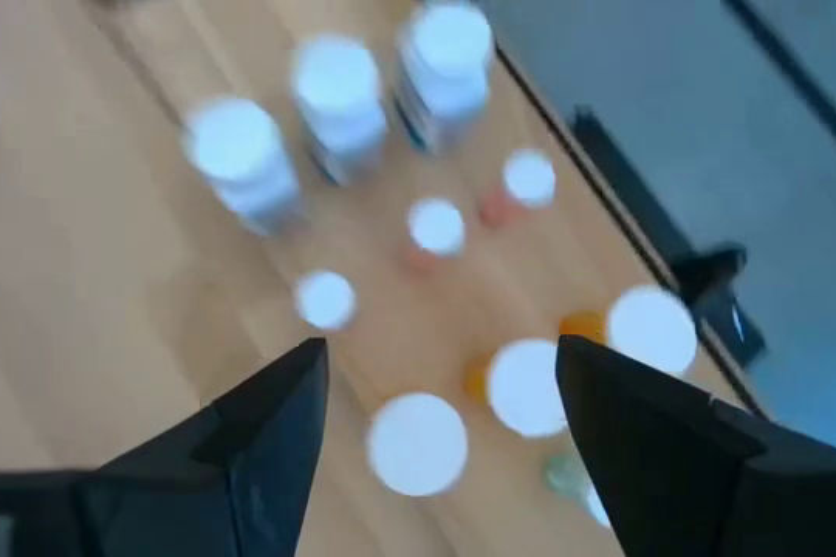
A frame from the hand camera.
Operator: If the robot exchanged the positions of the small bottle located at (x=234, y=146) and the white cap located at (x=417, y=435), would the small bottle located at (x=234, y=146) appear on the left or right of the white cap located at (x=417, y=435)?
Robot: right
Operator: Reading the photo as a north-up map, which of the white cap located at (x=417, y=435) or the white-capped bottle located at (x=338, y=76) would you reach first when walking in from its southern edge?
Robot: the white cap
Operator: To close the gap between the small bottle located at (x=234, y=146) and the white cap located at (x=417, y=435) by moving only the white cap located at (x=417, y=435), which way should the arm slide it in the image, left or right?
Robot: left
